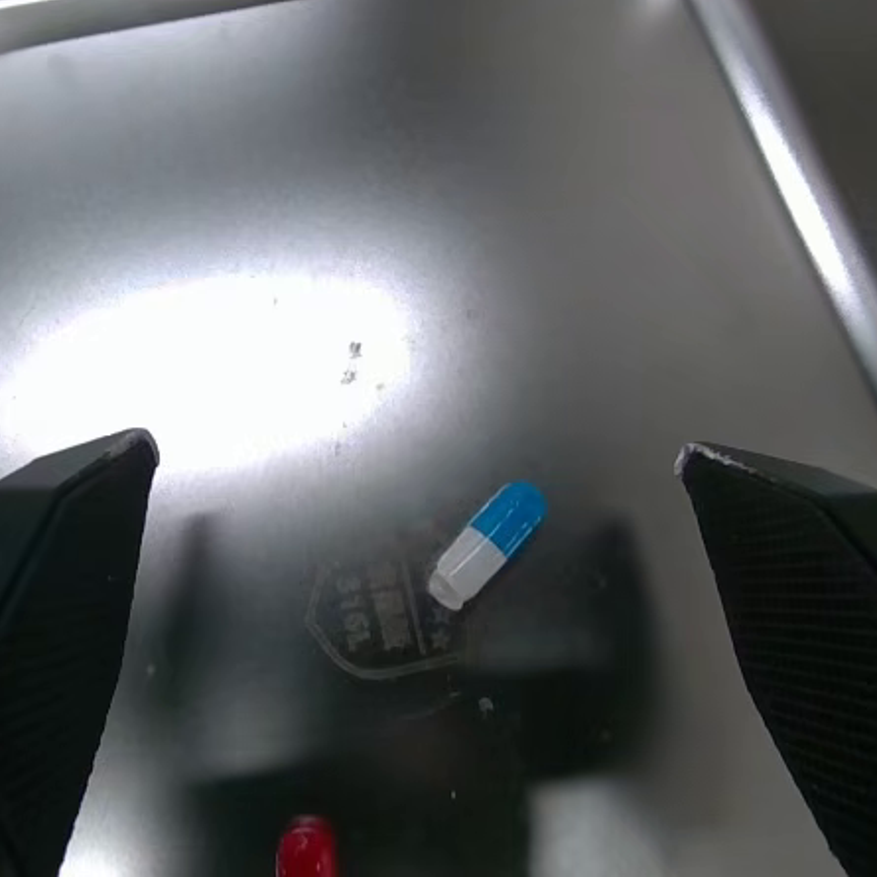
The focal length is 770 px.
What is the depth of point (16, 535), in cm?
6.8
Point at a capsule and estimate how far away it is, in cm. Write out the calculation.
Location: (505, 523)
Endpoints: (434, 598), (537, 489)
Size in pixels = sqrt((537 - 434)**2 + (598 - 489)**2) = 150 px
Real size ~ 2.2 cm
Distance from the camera = focal length * real size / size in pixels = 770 * 2.2 / 150 = 11.3 cm
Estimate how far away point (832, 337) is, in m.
0.127
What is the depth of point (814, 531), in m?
0.074
